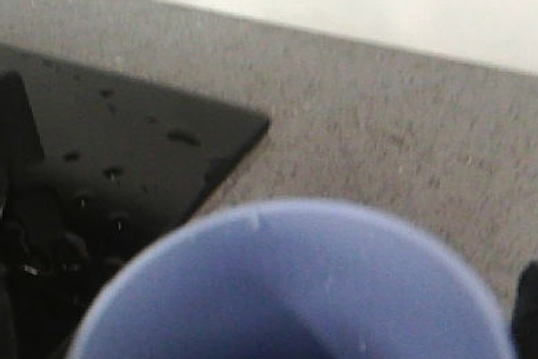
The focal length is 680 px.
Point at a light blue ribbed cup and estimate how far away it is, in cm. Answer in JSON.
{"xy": [287, 337], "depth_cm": 14.4}
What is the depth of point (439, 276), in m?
0.128
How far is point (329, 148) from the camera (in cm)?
34.6
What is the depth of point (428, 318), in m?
0.131
